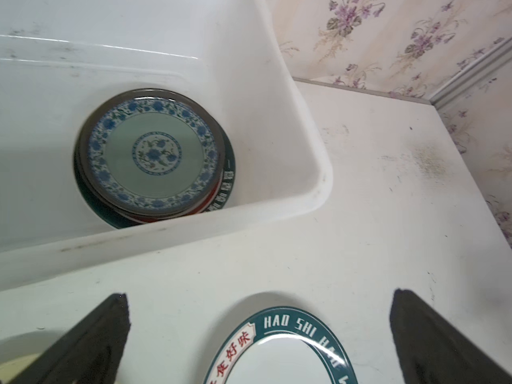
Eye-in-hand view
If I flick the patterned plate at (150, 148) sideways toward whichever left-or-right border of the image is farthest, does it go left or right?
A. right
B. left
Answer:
A.
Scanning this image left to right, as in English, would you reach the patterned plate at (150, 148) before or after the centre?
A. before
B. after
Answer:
A.
